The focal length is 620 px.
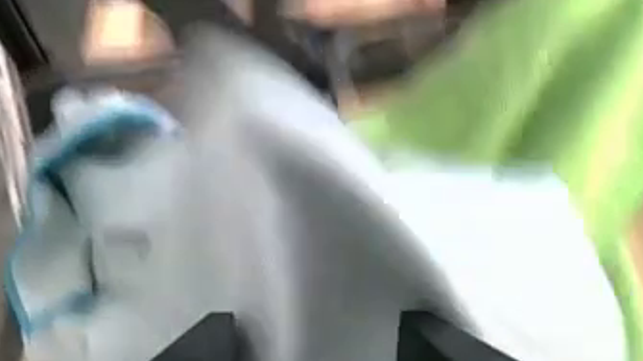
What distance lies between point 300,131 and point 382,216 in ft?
0.063

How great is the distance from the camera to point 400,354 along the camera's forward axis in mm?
104

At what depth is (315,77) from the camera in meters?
0.520

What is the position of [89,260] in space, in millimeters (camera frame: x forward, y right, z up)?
(363, -139, -47)

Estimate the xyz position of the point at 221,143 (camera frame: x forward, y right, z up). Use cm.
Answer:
(10.9, -1.8, 0.6)

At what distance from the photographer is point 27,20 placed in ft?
1.524

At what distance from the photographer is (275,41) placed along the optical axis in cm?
12.1

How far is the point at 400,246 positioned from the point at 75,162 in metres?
0.319

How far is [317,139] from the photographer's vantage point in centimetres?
10.2

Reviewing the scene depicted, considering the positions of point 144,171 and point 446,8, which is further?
point 446,8

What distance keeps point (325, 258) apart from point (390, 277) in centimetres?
1.1

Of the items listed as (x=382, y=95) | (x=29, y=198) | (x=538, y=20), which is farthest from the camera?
(x=382, y=95)

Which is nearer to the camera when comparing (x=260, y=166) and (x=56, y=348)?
(x=260, y=166)

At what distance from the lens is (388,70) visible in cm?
51.3

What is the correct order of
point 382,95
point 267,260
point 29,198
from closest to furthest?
point 267,260, point 29,198, point 382,95

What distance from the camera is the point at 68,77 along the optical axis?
1.580 ft

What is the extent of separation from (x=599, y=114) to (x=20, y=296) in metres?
0.324

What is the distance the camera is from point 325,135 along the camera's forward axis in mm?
103

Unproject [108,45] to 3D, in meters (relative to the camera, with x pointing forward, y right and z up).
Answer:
(0.609, -0.208, 0.131)

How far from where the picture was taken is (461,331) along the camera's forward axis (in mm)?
96

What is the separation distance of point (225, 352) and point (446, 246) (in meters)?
0.040

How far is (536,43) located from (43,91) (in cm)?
34.9
